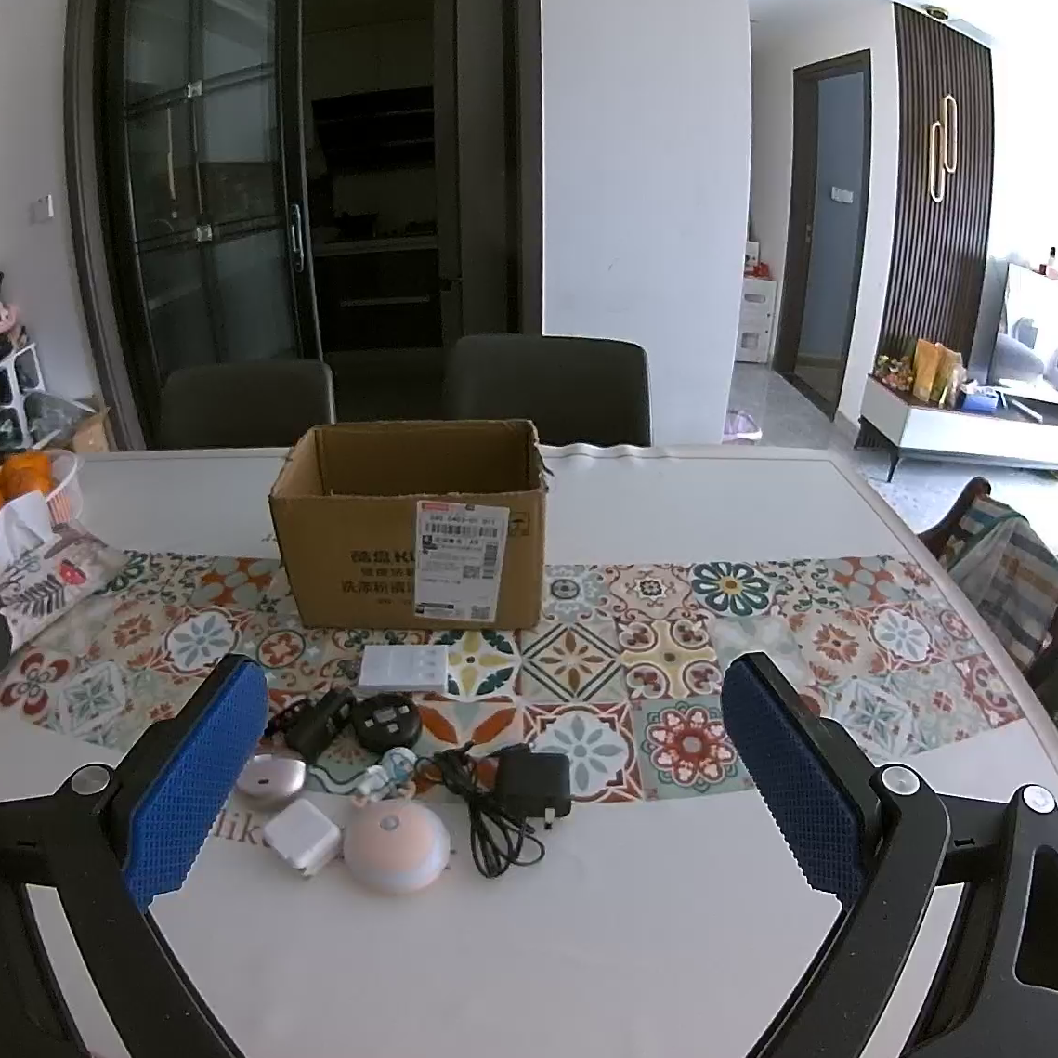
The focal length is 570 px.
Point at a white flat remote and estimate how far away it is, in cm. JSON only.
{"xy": [405, 670], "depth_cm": 47.4}
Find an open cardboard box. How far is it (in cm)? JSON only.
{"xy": [410, 536], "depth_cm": 46.9}
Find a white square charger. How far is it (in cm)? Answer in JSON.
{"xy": [301, 835], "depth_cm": 32.2}
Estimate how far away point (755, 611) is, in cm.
54.5
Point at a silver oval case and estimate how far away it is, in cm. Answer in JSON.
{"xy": [271, 779], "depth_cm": 36.0}
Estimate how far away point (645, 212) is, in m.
1.422
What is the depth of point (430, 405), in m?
2.916
